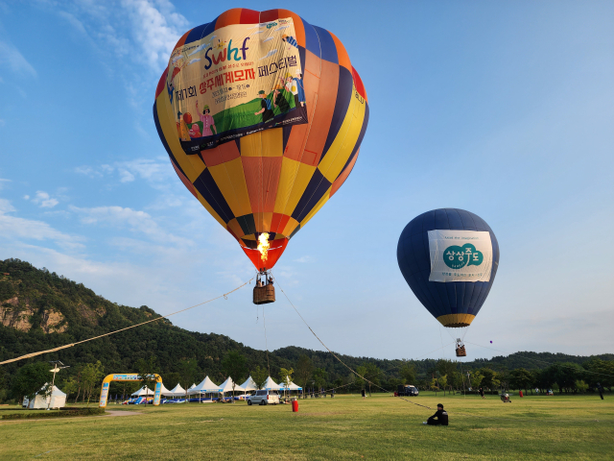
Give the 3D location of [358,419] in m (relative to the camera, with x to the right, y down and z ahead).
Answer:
(1.96, 7.22, 14.05)

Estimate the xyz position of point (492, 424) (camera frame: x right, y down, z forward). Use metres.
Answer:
(5.82, 6.09, 11.50)

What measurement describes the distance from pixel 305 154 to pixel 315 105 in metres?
1.59

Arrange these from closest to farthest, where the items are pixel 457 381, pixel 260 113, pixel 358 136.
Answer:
pixel 260 113 → pixel 358 136 → pixel 457 381

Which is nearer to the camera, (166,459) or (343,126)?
(166,459)

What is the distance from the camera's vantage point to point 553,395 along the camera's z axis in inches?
1766

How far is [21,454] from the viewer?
793cm

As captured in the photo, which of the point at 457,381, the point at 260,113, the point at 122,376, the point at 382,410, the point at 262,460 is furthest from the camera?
the point at 457,381

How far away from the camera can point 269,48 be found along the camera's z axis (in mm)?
11531

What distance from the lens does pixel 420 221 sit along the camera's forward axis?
26.0m

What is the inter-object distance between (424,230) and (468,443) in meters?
18.0

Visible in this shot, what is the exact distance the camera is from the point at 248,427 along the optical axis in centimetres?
1196

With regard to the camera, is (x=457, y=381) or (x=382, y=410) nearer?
(x=382, y=410)

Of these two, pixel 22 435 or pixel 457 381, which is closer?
pixel 22 435

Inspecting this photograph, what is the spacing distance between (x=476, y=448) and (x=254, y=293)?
7528mm

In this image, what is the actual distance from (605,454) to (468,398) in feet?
115

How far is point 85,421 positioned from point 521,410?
20.9 m

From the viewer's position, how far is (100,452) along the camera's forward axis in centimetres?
783

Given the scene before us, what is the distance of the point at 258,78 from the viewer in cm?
1127

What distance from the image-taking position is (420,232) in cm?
2522

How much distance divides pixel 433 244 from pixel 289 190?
1492cm

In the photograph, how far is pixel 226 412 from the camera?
21078 mm

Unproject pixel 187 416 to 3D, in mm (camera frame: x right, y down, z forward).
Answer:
(-6062, 9422, 18625)
